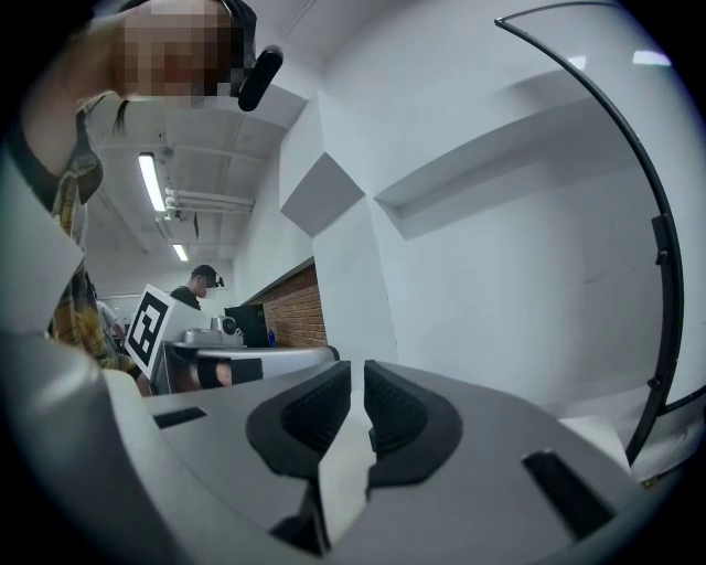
farther item, the spot at (235, 215) vs the spot at (432, 184) ... the spot at (235, 215)
measured depth of the spot at (448, 242) ... 520 mm
dist the spot at (448, 242) to the spot at (362, 211) ... 314 mm
real distance the spot at (366, 343) to the spot at (372, 192) ... 535 mm
sensor-to-spot at (372, 192) distance ... 548 mm
the spot at (432, 184) to the spot at (356, 226) dist ... 310 mm
distance camera to the spot at (366, 343) ... 568 mm
range to the spot at (356, 226) ... 577 mm
